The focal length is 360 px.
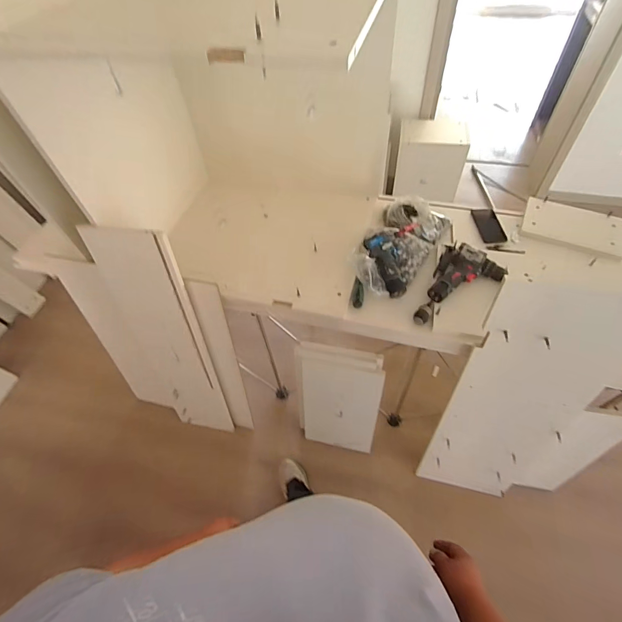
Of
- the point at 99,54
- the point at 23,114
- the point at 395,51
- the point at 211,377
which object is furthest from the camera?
the point at 395,51

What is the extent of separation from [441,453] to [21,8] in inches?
65.37

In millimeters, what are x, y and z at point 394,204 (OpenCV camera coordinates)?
(282, -358, 1200)

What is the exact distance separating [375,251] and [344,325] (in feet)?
0.764

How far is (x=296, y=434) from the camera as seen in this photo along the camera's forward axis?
1.683 m

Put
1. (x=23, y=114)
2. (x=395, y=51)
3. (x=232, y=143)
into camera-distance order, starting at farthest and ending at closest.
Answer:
(x=395, y=51) > (x=232, y=143) > (x=23, y=114)

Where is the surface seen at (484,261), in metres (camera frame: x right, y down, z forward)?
(0.506, -0.144, 1.034)

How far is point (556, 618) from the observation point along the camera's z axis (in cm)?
158.8

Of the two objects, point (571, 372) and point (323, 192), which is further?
point (323, 192)

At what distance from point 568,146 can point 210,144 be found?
7.084 ft

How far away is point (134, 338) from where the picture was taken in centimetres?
130.5

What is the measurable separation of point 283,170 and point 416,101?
1386 mm

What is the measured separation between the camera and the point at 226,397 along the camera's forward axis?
4.747 feet

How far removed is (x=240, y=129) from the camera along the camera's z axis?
117.2 cm

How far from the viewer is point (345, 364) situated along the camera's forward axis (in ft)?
4.054

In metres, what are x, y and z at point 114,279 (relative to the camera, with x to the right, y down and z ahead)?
(-0.603, -0.096, 1.092)

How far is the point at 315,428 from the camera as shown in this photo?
4.949 feet

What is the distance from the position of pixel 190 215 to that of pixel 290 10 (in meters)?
0.667

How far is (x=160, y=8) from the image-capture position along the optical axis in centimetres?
93.8

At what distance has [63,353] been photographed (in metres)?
1.952

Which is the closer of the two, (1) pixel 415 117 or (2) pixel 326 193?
(2) pixel 326 193

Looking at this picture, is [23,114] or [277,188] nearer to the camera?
[23,114]

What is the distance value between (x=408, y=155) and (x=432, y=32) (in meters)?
0.618
